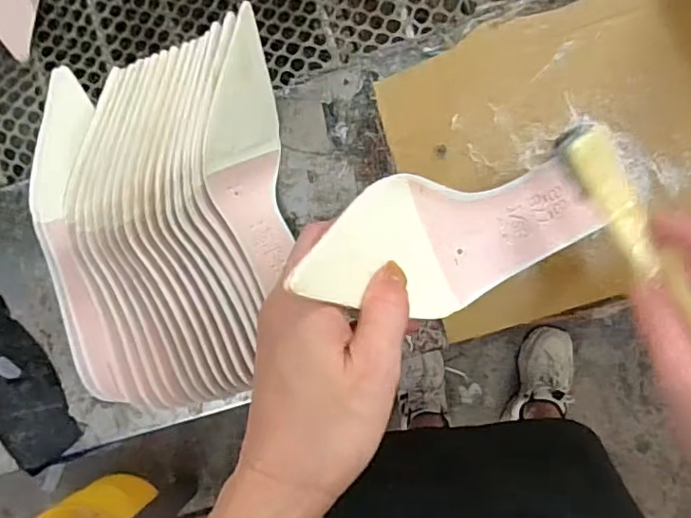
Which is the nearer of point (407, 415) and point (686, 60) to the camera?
point (686, 60)

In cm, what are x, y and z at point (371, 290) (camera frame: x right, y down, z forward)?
(1.1, 1.4, 24.1)

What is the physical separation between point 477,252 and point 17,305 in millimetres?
404

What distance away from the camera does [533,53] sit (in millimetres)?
369

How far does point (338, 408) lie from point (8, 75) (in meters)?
0.469

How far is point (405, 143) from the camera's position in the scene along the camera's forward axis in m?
0.381

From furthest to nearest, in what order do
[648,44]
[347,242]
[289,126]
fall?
[289,126], [648,44], [347,242]

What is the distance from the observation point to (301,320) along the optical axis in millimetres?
221

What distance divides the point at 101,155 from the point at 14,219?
0.462 ft

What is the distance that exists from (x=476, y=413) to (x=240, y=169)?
2.821 ft

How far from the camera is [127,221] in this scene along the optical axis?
410 mm

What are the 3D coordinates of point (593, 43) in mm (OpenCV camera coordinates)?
(162, -141, 367)

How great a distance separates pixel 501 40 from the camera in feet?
1.217

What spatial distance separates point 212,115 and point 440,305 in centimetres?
22.1

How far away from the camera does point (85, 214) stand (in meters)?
0.416

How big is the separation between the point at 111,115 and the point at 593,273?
351 millimetres

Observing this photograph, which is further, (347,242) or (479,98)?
(479,98)

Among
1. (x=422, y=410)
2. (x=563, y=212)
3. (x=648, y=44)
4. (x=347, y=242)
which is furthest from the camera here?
(x=422, y=410)

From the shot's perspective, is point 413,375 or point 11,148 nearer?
point 11,148

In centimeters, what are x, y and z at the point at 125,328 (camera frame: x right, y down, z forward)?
(-17.1, 5.4, 44.3)

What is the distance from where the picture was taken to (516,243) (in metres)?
0.321

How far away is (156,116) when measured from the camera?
16.01 inches

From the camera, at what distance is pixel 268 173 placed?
455 mm
